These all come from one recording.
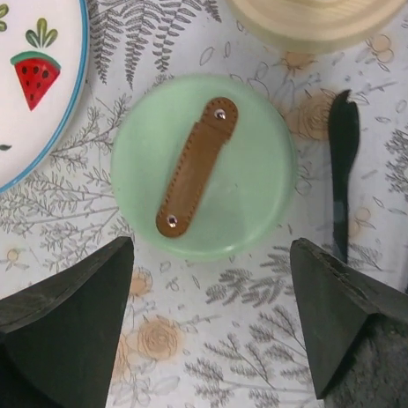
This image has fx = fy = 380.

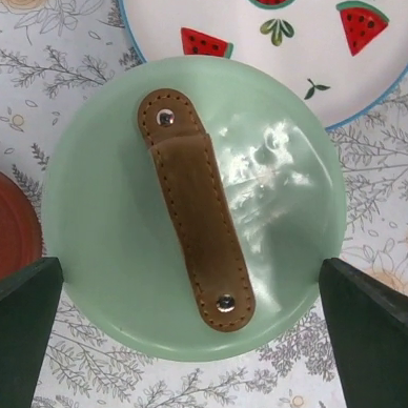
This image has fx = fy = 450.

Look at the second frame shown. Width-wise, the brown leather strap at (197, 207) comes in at 18 millimetres.
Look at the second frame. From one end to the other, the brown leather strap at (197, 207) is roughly 78 millimetres.
